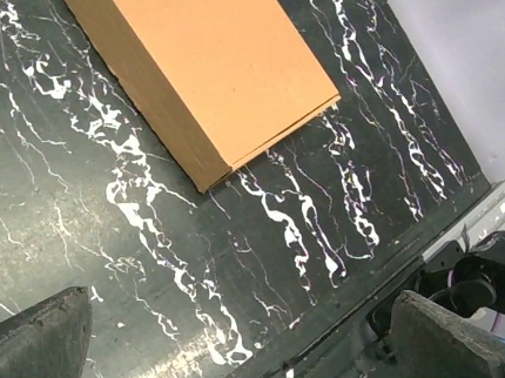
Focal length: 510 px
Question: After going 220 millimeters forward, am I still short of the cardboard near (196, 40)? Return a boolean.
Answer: True

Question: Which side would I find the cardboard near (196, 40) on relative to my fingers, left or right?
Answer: Left

